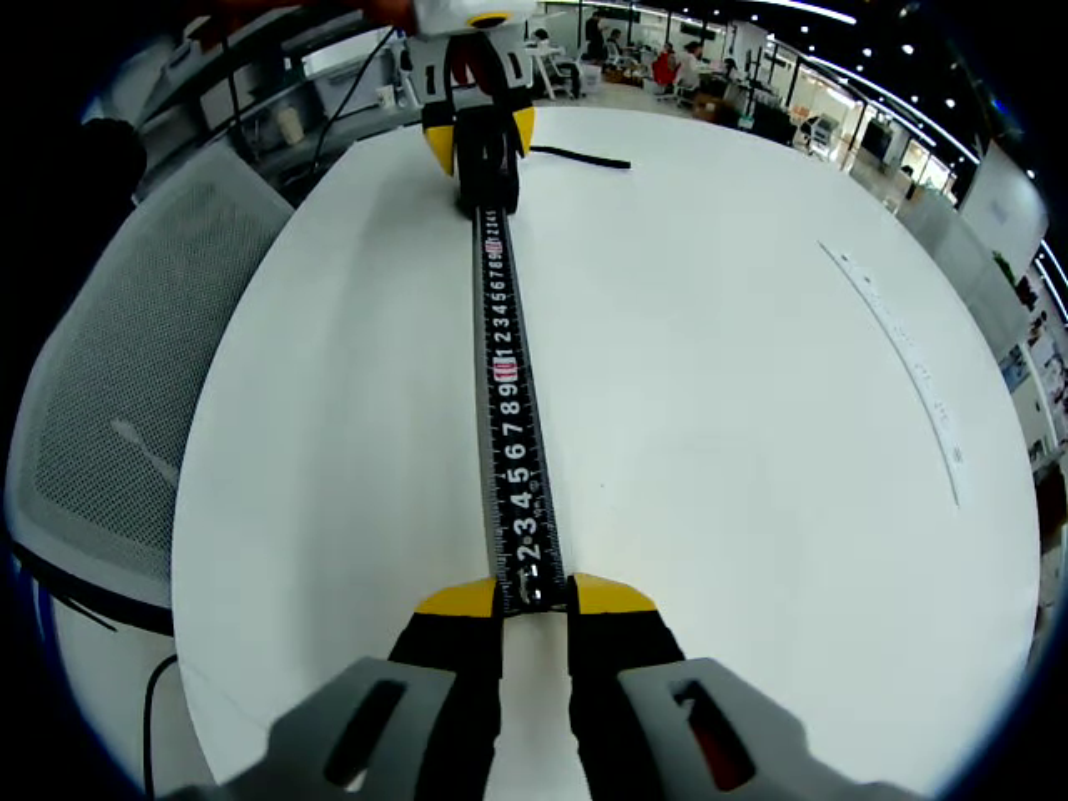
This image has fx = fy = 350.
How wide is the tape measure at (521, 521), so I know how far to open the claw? To grasp the tape measure at (521, 521), the gripper must open about 1.0 inches.
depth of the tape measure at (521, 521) The distance from the camera to the tape measure at (521, 521) is 4.9 inches.
